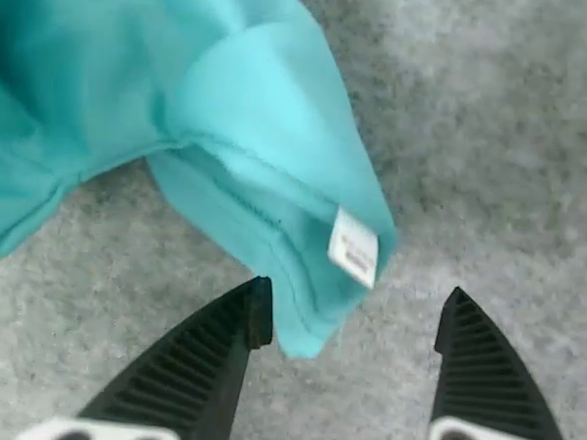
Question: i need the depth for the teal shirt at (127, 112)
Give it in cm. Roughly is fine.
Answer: 13

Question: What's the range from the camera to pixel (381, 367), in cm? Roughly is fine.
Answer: 17

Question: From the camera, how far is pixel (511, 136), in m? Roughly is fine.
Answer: 0.14

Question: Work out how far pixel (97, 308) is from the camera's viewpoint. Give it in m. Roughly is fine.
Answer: 0.17

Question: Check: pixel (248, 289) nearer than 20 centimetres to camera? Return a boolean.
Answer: true

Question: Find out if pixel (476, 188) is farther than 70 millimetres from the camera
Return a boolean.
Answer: true

